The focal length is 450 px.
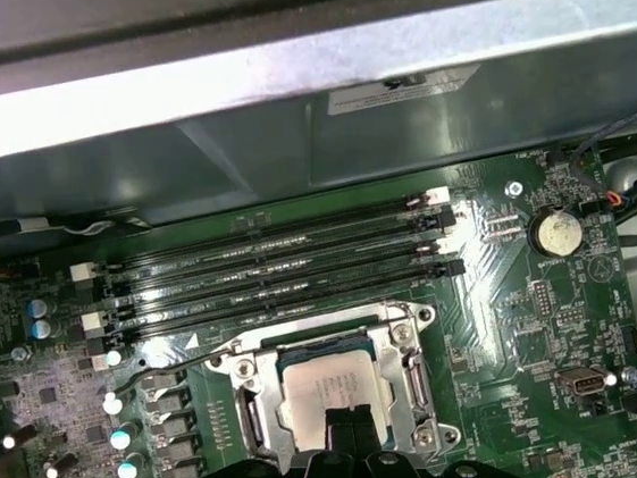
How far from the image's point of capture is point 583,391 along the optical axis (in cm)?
18.8

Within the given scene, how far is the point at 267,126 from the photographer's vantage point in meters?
0.097

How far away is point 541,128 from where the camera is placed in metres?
0.168

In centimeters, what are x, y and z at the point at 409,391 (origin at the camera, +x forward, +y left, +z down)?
(19.2, -3.9, 6.6)

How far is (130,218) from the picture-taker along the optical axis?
184 millimetres

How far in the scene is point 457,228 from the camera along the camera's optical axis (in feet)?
0.659

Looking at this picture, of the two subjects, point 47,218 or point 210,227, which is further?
point 210,227

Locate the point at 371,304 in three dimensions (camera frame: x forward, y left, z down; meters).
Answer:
(0.197, -0.023, 0.029)

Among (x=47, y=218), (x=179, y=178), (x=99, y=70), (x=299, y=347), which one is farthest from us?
(x=299, y=347)

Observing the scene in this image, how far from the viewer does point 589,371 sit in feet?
0.630

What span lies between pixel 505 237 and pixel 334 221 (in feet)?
0.256

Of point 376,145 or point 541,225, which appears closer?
point 376,145

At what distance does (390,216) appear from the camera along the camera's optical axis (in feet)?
0.650

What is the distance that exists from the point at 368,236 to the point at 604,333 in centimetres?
11.8

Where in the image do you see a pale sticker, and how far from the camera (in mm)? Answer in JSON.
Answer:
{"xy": [400, 93], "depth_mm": 94}

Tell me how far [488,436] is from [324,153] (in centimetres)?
15.1

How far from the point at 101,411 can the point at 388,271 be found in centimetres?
14.0

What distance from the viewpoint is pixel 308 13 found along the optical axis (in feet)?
0.168
